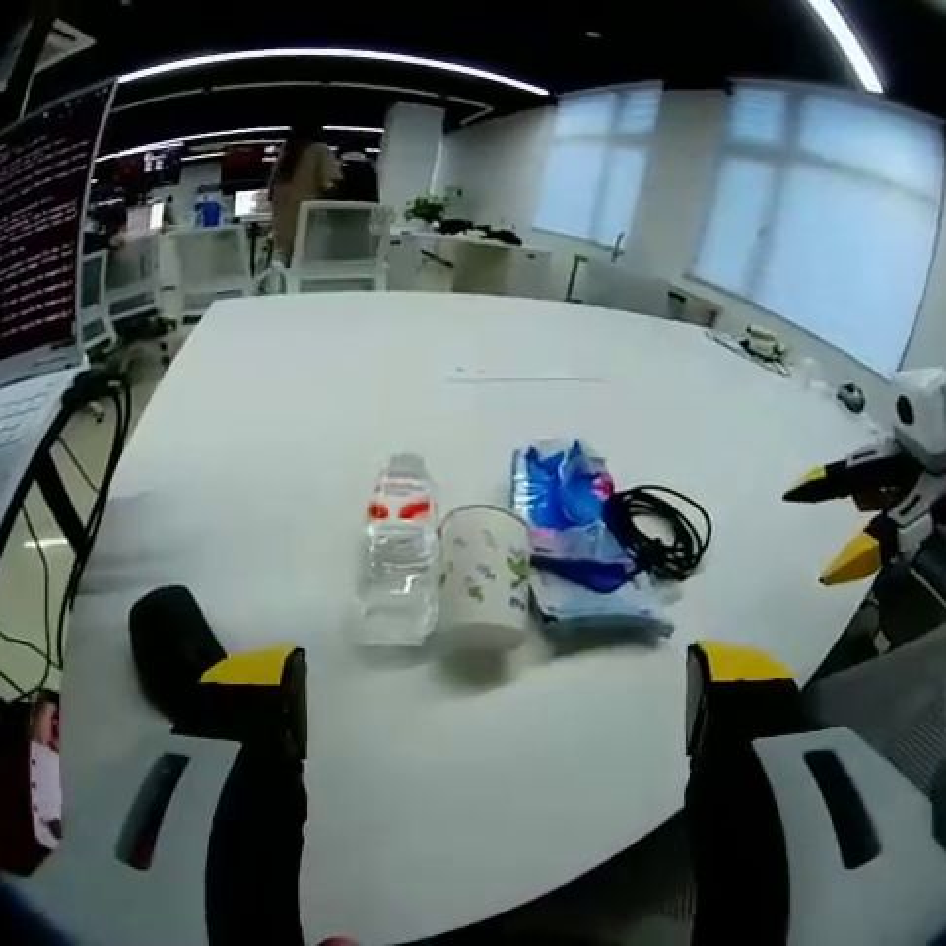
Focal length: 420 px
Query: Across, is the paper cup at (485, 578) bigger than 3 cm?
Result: yes
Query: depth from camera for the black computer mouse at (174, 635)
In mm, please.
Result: 187 mm
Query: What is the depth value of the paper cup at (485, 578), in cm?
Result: 23.8 cm
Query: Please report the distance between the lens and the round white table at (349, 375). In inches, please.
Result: 22.0 in
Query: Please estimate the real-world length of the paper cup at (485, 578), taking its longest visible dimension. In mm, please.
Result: 91 mm
